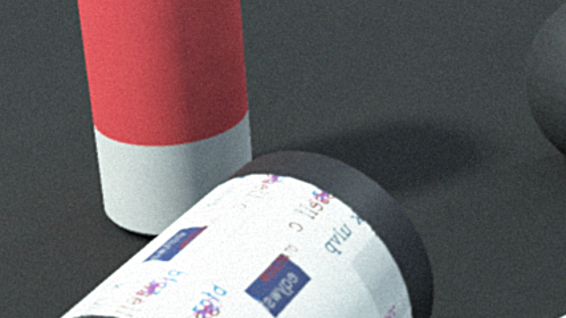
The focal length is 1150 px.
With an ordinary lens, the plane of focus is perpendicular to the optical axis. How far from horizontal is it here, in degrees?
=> approximately 64°
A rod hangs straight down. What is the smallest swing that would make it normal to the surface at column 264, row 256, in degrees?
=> approximately 19°
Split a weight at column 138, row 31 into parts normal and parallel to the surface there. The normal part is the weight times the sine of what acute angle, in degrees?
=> approximately 0°
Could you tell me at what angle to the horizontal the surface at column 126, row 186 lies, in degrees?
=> approximately 90°
